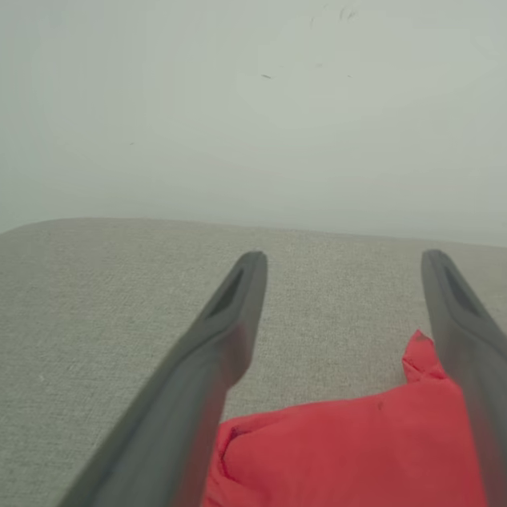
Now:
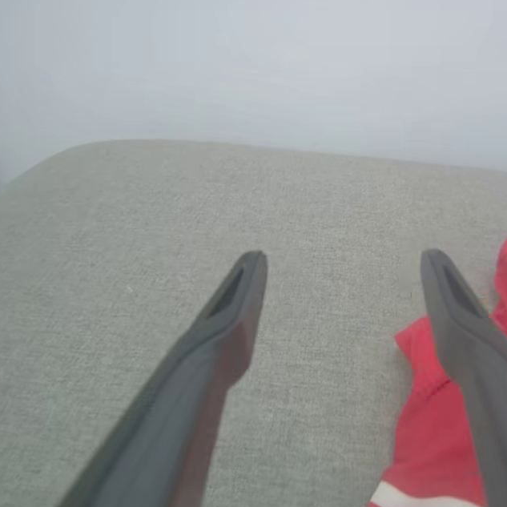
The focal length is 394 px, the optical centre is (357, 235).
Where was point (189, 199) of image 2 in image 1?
[122, 282]
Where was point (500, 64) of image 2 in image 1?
[436, 145]
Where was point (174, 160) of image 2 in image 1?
[116, 241]
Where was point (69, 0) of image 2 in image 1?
[31, 89]
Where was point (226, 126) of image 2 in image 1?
[180, 203]
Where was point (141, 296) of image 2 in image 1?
[53, 386]
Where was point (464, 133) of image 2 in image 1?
[409, 206]
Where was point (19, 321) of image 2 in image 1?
out of view
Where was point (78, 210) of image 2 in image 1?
[8, 295]
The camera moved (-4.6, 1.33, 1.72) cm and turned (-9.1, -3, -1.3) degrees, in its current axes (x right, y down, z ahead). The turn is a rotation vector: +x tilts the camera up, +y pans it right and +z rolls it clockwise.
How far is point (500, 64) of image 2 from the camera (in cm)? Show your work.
In image 1: (436, 145)
Lens distortion: small
With the camera's turn undone = (436, 145) rotated by (9.1, 3, 1.3) degrees = (465, 77)
Parallax in x = 465 - 500 = -35 px
Pixels from centre = 465 - 357 = 108 px
Depth = (focal length × move right - pixels from centre × move ahead) / parallax = (394 × (-4.6) - 108 × 1.72) / (-35) = (-1812.4 - 185.76) / (-35) = -1998.16 / (-35) = 57.1 cm
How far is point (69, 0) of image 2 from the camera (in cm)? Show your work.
In image 1: (31, 89)
Lens distortion: too large to triangulate
Depth ≈ 53.4 cm
